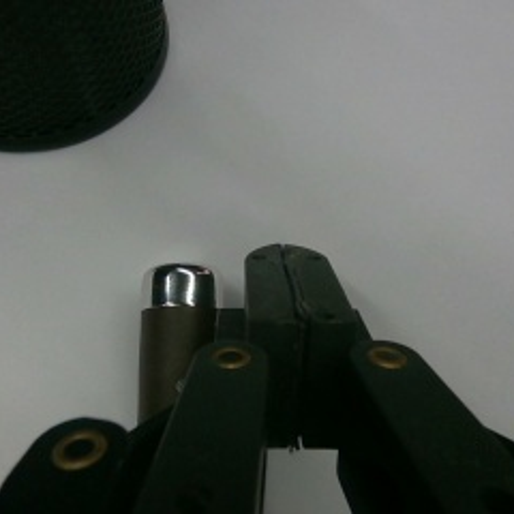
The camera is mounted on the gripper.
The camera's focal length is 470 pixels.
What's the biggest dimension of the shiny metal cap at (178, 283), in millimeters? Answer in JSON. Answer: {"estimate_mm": 16}
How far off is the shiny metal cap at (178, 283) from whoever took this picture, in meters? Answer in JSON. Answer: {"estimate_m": 0.097}
